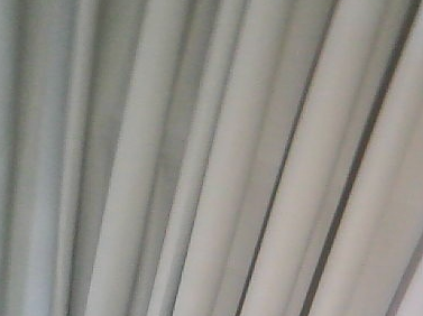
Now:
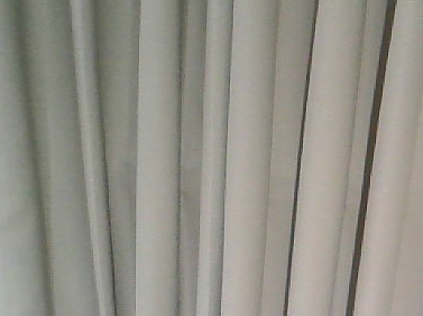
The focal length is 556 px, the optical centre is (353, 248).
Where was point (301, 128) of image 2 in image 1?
[295, 119]
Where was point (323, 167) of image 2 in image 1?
[309, 164]
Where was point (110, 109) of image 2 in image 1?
[105, 60]
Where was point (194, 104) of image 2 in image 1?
[192, 73]
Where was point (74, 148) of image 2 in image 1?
[60, 92]
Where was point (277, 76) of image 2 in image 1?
[281, 65]
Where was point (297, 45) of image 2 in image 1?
[308, 37]
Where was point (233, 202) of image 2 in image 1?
[213, 180]
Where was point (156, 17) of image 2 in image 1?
out of view
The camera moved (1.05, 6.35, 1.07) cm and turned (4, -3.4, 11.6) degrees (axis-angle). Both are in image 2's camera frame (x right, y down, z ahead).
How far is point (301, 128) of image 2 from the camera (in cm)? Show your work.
In image 1: (295, 119)
Lens distortion: small
Without the rotation = (295, 119) rotated by (-4, 3.4, -11.6) degrees = (308, 170)
Parallax in y = 170 − 128 = 42 px
Pixels from centre = 170 − 248 = -78 px
Depth = (focal length × move down − pixels from centre × move ahead) ÷ parallax = (556 × 6.35 − (-78) × 1.07) ÷ 42 = (3530.6 − (-83.46)) ÷ 42 = 3614.06 ÷ 42 = 86.0 cm
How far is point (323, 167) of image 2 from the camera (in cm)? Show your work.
In image 1: (309, 164)
Lens distortion: small
Without the rotation = (309, 164) rotated by (-4, 3.4, -11.6) degrees = (330, 210)
Parallax in y = 210 − 167 = 43 px
Pixels from centre = 210 − 248 = -38 px
Depth = (focal length × move down − pixels from centre × move ahead) ÷ parallax = (556 × 6.35 − (-38) × 1.07) ÷ 43 = (3530.6 − (-40.66)) ÷ 43 = 3571.26 ÷ 43 = 83.1 cm
